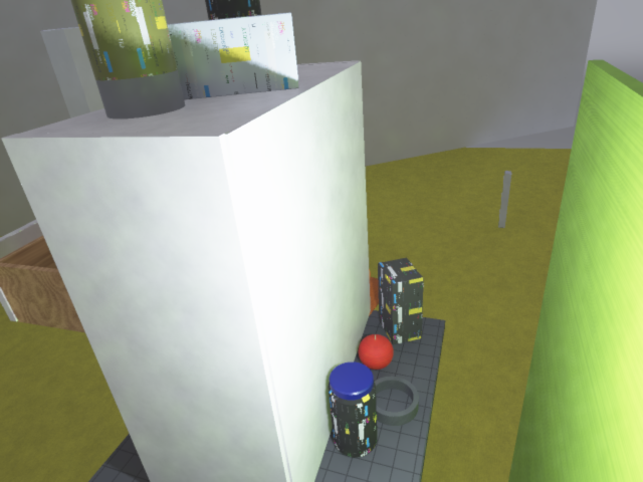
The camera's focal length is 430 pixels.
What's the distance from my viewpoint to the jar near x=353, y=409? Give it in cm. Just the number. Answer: 65.7
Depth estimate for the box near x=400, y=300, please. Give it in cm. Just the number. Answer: 89.5
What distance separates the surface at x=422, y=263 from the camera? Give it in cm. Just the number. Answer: 283.6
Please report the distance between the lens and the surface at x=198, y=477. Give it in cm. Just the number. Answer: 63.3
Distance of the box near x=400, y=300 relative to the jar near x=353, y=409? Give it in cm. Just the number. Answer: 29.6
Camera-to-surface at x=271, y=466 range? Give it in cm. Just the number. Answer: 56.3
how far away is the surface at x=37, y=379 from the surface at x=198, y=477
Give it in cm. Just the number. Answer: 201.7
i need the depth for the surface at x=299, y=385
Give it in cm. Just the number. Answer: 58.3
